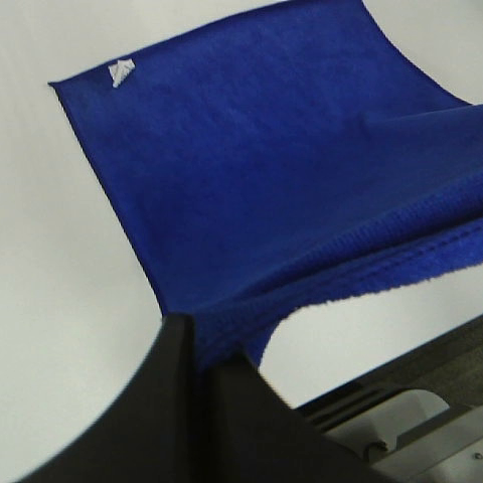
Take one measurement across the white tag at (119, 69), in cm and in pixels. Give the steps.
True span ≈ 2.7 cm
Edge pixels: (111, 78), (130, 59)
Span in the image = √((130 - 111)² + (78 - 59)²) = 27 px
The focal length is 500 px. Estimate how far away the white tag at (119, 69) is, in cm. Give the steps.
Depth = focal length × true span / span in the image = 500 × 2.7 / 27 = 50.0 cm
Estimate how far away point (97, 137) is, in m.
0.473
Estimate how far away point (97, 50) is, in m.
0.495
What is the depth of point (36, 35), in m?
0.492
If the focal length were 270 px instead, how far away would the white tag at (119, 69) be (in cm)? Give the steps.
Depth = focal length × true span / span in the image = 270 × 2.7 / 27 = 27.0 cm
